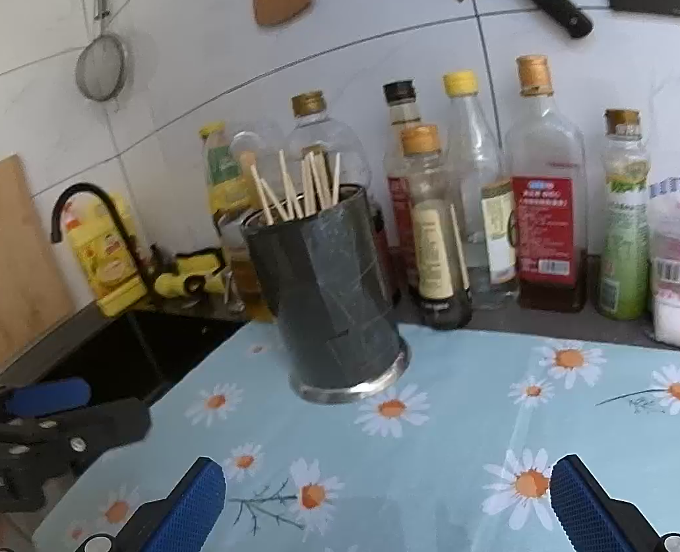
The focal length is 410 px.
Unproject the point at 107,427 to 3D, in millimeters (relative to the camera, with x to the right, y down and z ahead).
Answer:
(-95, 55, 135)

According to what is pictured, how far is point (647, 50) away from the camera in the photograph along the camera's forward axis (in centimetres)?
26.0

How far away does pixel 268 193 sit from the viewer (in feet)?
1.189

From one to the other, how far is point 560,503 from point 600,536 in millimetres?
26

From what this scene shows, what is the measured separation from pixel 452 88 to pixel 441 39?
0.087 meters

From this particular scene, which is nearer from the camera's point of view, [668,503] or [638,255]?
[668,503]

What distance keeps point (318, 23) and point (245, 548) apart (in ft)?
1.784

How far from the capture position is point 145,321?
752 millimetres

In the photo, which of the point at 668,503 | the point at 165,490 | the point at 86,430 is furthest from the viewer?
the point at 165,490

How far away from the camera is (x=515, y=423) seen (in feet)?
0.862

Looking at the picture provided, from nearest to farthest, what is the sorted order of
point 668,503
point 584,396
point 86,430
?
point 86,430 → point 668,503 → point 584,396

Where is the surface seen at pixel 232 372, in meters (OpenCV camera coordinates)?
(-0.121, 0.104, 0.434)

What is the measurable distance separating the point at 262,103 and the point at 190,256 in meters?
0.357

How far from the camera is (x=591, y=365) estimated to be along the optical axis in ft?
0.950

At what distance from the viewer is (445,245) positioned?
368mm

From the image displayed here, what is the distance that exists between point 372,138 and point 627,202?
298mm

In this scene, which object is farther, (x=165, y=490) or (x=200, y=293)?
(x=200, y=293)

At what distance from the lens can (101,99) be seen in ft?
2.219

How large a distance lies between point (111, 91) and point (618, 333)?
2.990ft

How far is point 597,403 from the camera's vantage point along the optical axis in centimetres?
25.2

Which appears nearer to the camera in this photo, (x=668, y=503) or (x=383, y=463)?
(x=668, y=503)

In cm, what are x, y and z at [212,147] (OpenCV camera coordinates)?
(-18.9, -19.4, 56.0)

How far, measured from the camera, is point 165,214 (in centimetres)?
80.6
